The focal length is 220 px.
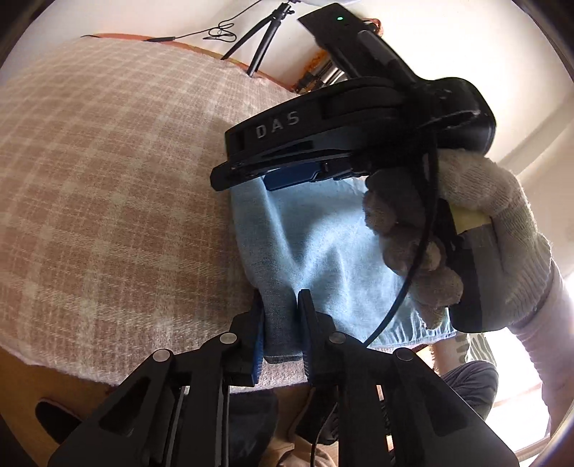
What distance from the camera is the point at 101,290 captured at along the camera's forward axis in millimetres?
82

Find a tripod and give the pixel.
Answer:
(264, 40)

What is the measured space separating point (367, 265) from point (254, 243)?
114 mm

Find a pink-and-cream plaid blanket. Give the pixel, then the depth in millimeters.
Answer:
(108, 172), 110 millimeters

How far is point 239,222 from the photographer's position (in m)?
0.142

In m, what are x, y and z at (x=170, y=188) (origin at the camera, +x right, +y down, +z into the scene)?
(-0.079, -0.035, 0.135)

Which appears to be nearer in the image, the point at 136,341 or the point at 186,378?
the point at 186,378

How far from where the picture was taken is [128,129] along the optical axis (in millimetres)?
133

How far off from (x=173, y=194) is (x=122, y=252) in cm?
5.4

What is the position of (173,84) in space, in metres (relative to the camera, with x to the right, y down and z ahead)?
(-0.135, -0.187, 0.194)

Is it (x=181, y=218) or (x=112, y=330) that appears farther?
(x=181, y=218)

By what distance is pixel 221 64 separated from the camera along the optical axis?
0.980 feet

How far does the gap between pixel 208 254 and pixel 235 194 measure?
49mm

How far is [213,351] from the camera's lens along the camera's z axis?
0.069 m

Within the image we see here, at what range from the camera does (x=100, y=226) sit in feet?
0.311

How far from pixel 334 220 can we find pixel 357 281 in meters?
0.058

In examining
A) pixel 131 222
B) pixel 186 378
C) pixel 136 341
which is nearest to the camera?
pixel 186 378

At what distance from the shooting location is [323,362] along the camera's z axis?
0.223ft

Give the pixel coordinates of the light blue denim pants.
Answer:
(316, 230)

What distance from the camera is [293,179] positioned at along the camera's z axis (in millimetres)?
160
